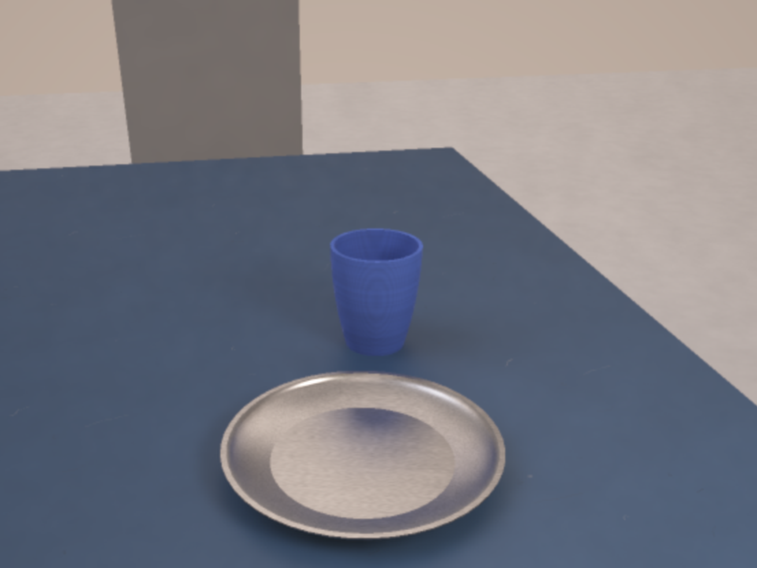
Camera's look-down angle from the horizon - 24°
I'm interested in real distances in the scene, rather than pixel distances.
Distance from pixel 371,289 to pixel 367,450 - 13.9 centimeters
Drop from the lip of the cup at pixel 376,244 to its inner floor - 8.2 centimeters
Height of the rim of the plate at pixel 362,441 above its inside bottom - 1.3 centimeters
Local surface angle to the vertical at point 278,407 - 67°
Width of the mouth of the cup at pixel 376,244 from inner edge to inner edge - 6.7 centimeters
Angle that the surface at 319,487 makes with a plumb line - 90°
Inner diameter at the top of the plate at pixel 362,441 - 17.8 centimeters
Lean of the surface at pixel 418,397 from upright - 68°
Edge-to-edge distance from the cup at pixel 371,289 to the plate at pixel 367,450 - 4.5 centimeters
